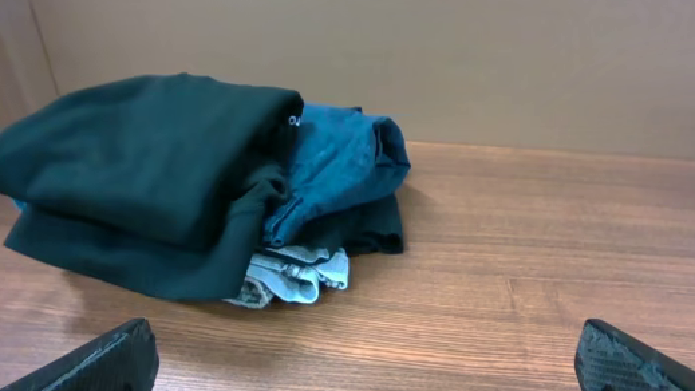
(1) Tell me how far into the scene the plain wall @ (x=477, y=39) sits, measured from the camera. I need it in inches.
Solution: 20.7
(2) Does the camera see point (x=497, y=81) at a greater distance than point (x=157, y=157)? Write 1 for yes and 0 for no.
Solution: 1
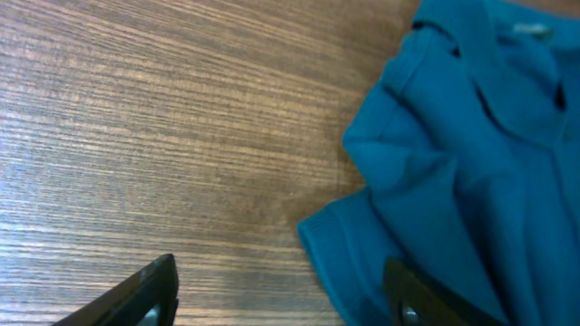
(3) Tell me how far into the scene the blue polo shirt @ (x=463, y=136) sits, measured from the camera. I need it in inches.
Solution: 6.0
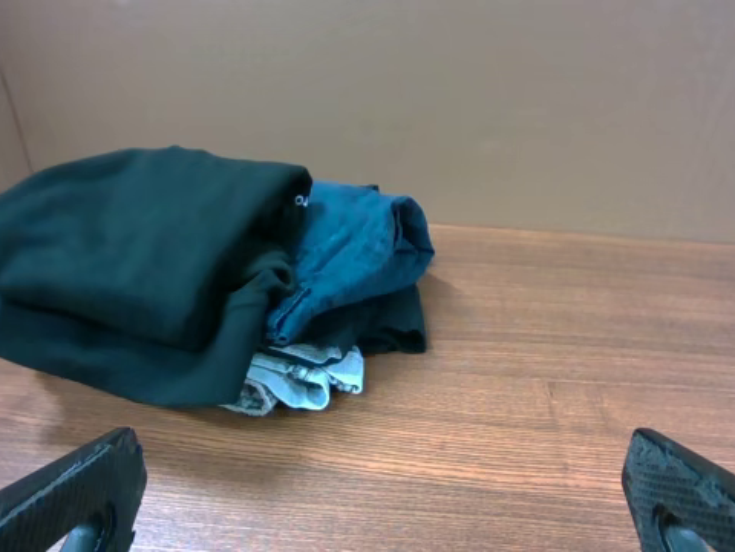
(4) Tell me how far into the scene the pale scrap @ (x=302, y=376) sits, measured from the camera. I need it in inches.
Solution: 13.0
